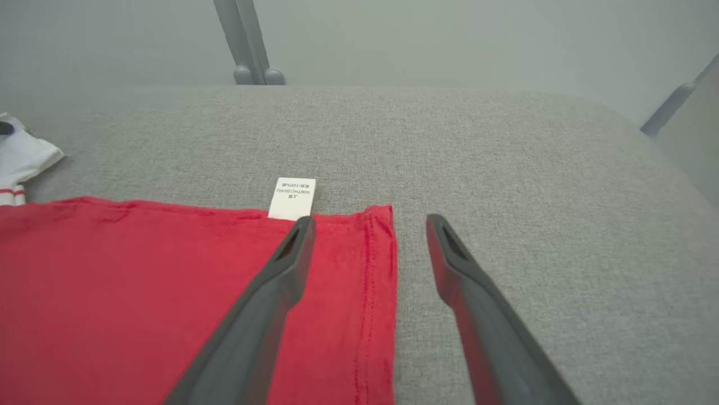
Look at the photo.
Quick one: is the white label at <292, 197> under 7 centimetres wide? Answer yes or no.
yes

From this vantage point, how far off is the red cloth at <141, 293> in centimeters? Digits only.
15.3

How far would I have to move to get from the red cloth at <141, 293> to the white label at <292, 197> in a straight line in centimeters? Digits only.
10.1

